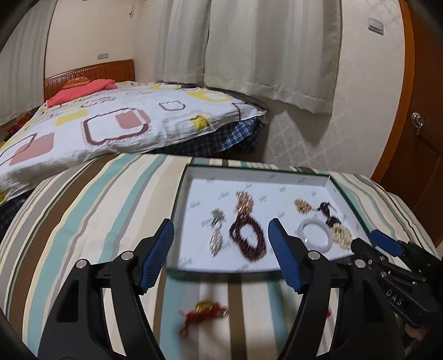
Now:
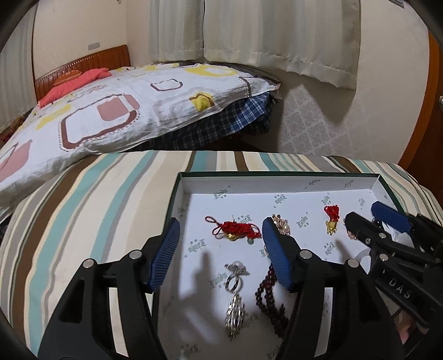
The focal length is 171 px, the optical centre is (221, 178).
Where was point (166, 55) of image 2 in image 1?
[170, 76]
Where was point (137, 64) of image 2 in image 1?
[141, 79]
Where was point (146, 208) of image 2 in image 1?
[162, 185]
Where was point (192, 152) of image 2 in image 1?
[192, 158]
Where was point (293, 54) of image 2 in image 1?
[279, 85]
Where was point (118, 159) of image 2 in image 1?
[137, 157]
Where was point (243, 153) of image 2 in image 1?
[228, 160]
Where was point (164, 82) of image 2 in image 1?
[170, 103]
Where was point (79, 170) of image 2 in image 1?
[104, 161]
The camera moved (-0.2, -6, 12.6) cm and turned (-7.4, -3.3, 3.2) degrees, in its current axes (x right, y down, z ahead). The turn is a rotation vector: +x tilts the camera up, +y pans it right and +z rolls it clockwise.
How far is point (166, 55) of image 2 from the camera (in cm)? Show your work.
Match in image 1: (170, 76)
Lens distortion: too large to triangulate
Estimated depth ≈ 98.5 cm
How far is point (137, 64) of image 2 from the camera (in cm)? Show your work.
Match in image 1: (141, 79)
Lens distortion: too large to triangulate
Estimated depth ≈ 166.5 cm
